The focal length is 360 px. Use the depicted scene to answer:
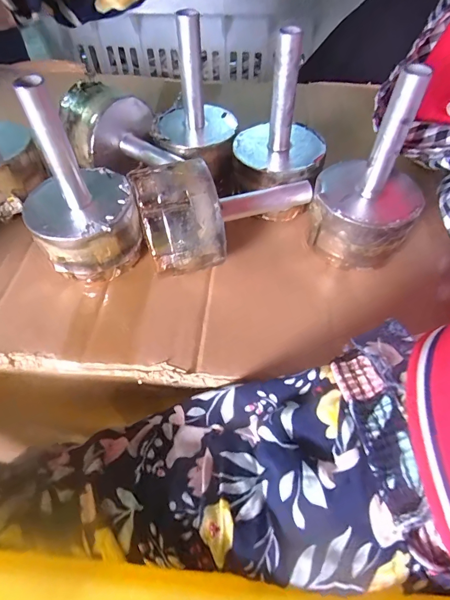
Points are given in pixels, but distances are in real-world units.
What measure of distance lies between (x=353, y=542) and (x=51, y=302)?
0.645 ft

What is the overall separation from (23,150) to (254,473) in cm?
24.4

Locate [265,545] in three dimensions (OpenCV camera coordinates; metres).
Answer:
(0.015, 0.094, 0.138)

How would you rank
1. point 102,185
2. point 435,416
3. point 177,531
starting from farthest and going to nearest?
point 102,185 > point 177,531 > point 435,416

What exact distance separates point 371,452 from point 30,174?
26.3 centimetres

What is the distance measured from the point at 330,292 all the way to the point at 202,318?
8.3cm

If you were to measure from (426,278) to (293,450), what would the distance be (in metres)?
0.159

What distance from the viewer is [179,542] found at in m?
0.149

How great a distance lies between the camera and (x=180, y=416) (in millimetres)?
200

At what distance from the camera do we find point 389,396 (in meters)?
0.138

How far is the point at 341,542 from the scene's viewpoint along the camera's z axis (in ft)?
0.432

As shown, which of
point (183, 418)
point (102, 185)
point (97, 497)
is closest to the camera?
point (97, 497)

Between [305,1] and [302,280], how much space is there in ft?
1.512

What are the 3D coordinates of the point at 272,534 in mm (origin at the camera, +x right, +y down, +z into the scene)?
(18, 90, 139)

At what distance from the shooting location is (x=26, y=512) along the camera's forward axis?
17.7 centimetres

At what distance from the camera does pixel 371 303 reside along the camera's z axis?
22.0cm

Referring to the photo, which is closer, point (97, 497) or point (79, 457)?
point (97, 497)

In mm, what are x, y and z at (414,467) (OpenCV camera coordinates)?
(66, 59, 126)

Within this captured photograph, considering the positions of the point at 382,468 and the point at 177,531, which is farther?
the point at 177,531

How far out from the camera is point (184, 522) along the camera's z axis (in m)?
0.151

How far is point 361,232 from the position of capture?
0.660 ft

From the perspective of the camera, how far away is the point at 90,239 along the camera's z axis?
196 mm

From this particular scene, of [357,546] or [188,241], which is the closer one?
[357,546]
